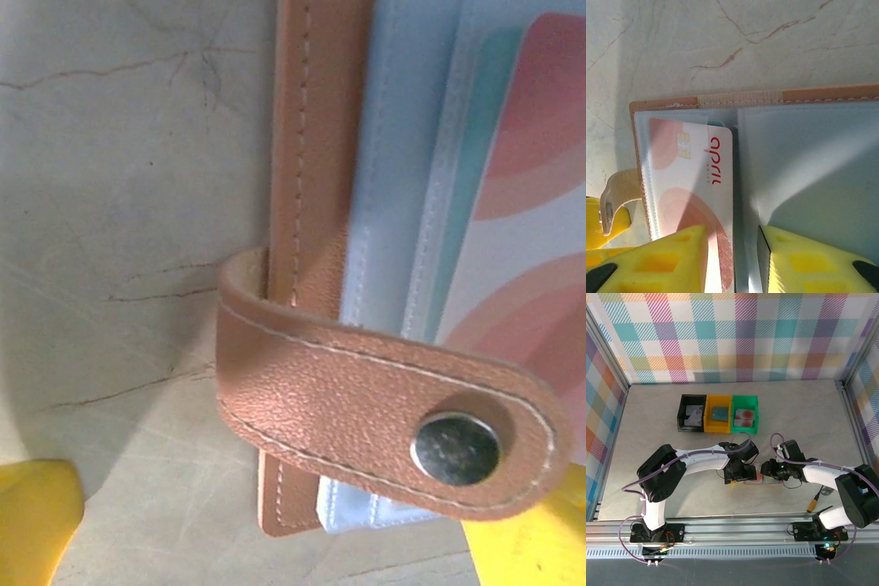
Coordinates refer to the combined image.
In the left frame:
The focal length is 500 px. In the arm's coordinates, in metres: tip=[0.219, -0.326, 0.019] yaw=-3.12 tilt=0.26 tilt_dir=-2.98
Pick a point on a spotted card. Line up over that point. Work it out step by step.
Spotted card: at (568, 255)
Where the gripper would land: (257, 470)
Offset right in the image ≈ 0.046 m
Offset up in the image ≈ 0.043 m
Image right, in the arm's axes = (cos(yaw), sin(yaw)) = (cos(-3.12), sin(-3.12)) = (-1.000, -0.022)
Image up, in the arm's axes = (-sin(yaw), cos(yaw)) = (0.022, -1.000)
Move = offset right × image right + offset up × image up = 0.046 × (-1.000, -0.022) + 0.043 × (0.022, -1.000) = (-0.045, -0.044) m
Target = tip + move = (0.219, -0.326) + (-0.045, -0.044) = (0.174, -0.370) m
Length of the move = √((-0.045)² + (-0.044)²) = 0.063 m
Lined up before the move (within 0.02 m)? 0.063 ≥ 0.02, so no
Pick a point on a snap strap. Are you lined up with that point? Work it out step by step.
Snap strap: at (365, 402)
Where the gripper would land: (257, 470)
Offset right in the image ≈ 0.003 m
Offset up in the image ≈ 0.038 m
Image right, in the arm's axes = (cos(yaw), sin(yaw)) = (cos(-3.12), sin(-3.12)) = (-1.000, -0.022)
Image up, in the arm's axes = (-sin(yaw), cos(yaw)) = (0.022, -1.000)
Move = offset right × image right + offset up × image up = 0.003 × (-1.000, -0.022) + 0.038 × (0.022, -1.000) = (-0.002, -0.038) m
Target = tip + move = (0.219, -0.326) + (-0.002, -0.038) = (0.217, -0.364) m
Length of the move = √((-0.002)² + (-0.038)²) = 0.038 m
Lined up (within 0.02 m)? 0.038 ≥ 0.02, so no
